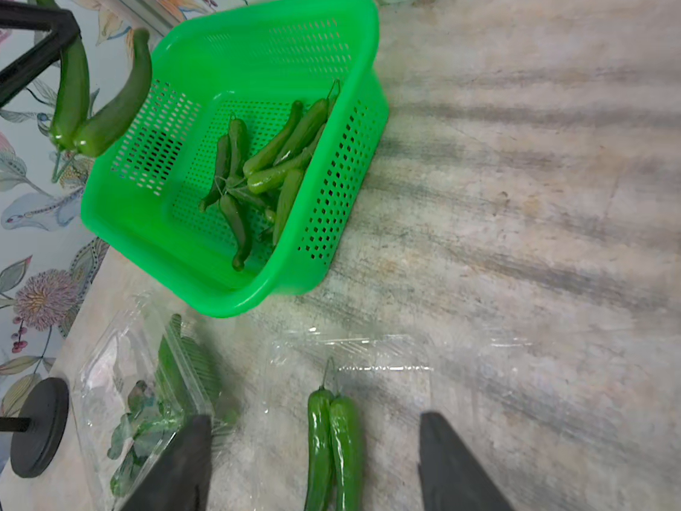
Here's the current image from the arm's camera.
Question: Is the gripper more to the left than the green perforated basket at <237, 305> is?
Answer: No.

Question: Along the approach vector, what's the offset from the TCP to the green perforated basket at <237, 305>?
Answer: 15.5 cm.

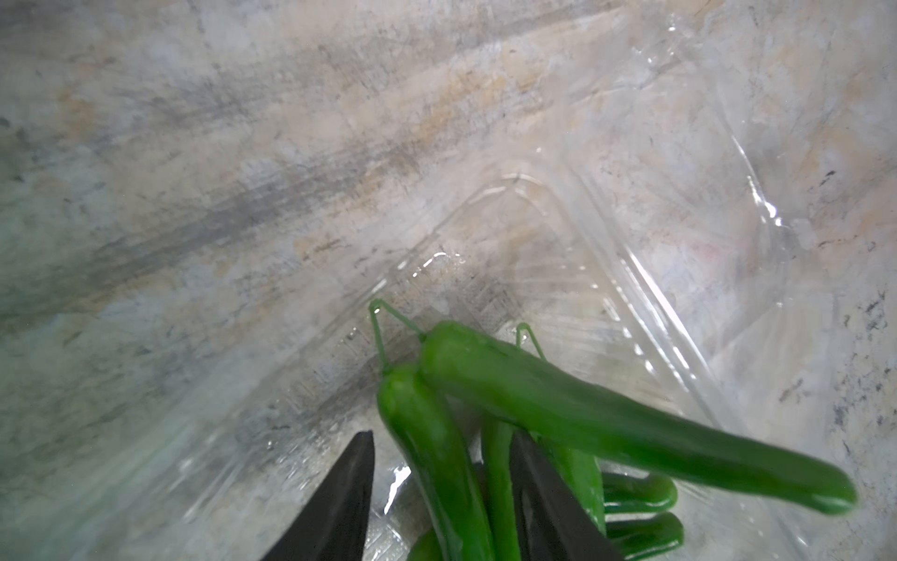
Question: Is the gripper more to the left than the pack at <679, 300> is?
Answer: Yes.

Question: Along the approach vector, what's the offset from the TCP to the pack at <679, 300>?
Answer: 7.0 cm.

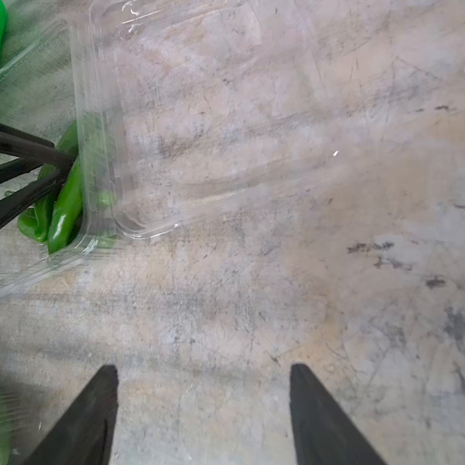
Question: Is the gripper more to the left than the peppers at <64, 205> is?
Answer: No.

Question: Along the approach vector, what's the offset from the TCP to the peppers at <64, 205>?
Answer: 13.5 cm.

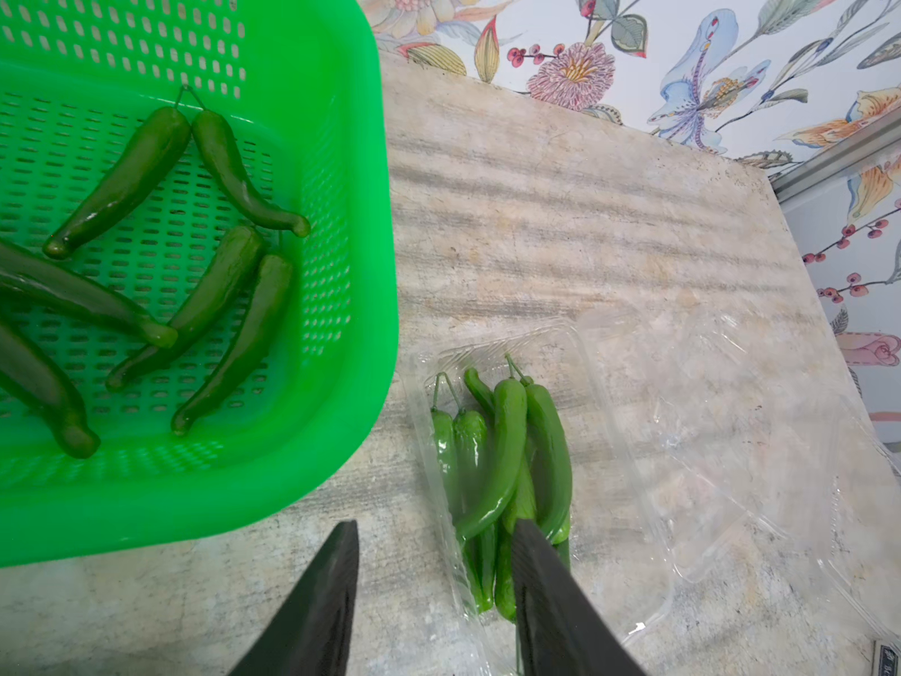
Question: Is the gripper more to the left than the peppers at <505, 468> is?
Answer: Yes.

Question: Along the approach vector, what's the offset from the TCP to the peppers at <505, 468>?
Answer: 8.9 cm.

